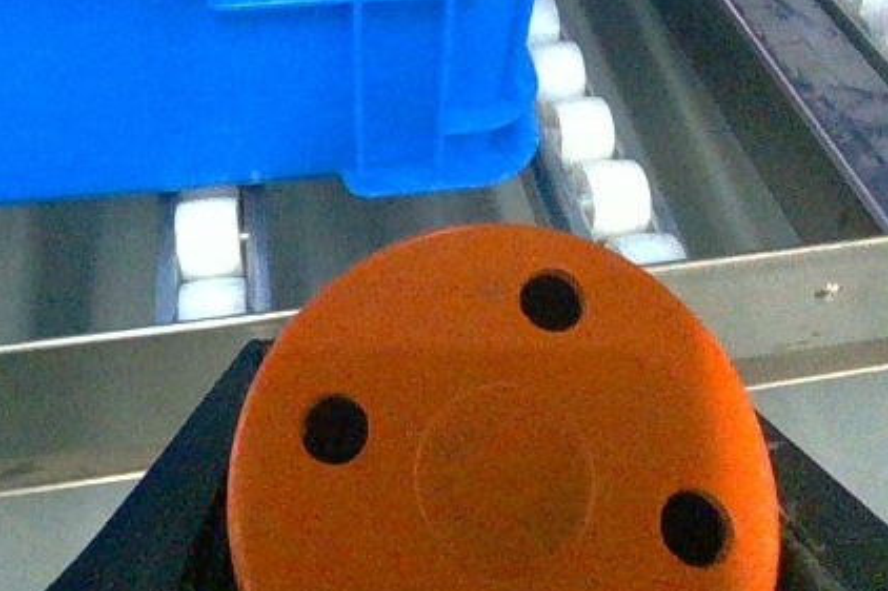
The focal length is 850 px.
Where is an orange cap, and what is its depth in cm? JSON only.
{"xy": [503, 474], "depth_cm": 6.6}
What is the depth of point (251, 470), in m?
0.070
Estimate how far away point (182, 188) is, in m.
0.289
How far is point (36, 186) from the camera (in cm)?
27.8
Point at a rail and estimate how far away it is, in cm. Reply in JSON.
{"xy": [872, 295], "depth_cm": 28.3}
